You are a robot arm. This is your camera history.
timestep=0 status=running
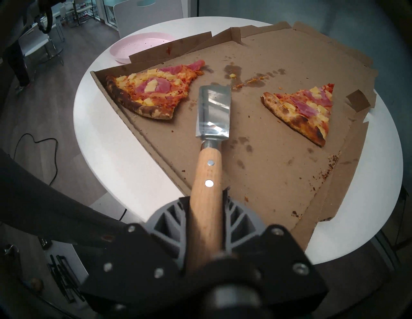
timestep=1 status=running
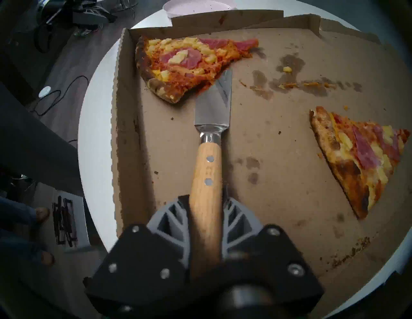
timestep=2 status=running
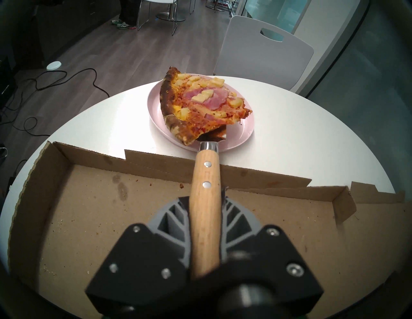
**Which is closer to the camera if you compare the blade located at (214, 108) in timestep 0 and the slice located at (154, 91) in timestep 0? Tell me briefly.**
The blade, by the look of it.

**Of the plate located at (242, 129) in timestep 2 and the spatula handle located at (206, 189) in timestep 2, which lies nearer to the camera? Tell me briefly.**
It looks like the spatula handle is nearer.

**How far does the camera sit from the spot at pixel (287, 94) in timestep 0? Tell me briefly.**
Its depth is about 290mm.

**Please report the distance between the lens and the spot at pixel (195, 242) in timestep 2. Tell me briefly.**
Roughly 83mm.

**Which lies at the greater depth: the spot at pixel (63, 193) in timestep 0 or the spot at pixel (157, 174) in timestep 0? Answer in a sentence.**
The farther one is the spot at pixel (63, 193) in timestep 0.

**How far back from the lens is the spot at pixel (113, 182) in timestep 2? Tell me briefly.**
It's about 181mm away.

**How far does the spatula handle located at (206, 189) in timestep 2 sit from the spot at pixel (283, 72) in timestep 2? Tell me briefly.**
Close to 927mm.

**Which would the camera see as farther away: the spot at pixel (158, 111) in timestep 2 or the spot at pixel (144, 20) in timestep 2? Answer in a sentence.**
The more distant is the spot at pixel (144, 20) in timestep 2.

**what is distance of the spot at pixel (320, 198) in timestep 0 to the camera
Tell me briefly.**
184mm.

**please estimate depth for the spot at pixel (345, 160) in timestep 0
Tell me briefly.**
205mm from the camera.

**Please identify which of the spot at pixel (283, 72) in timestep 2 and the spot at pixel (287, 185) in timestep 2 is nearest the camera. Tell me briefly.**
Looks like the spot at pixel (287, 185) in timestep 2.

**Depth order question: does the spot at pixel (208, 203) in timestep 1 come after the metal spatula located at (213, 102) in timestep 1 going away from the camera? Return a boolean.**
False

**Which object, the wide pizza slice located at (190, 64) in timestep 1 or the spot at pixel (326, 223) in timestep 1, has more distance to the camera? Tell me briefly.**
The wide pizza slice located at (190, 64) in timestep 1.

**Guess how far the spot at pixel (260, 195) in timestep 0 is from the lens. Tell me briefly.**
It's about 192mm away.

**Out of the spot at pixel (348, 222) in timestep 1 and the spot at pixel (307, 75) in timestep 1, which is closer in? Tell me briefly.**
The spot at pixel (348, 222) in timestep 1 is in front.

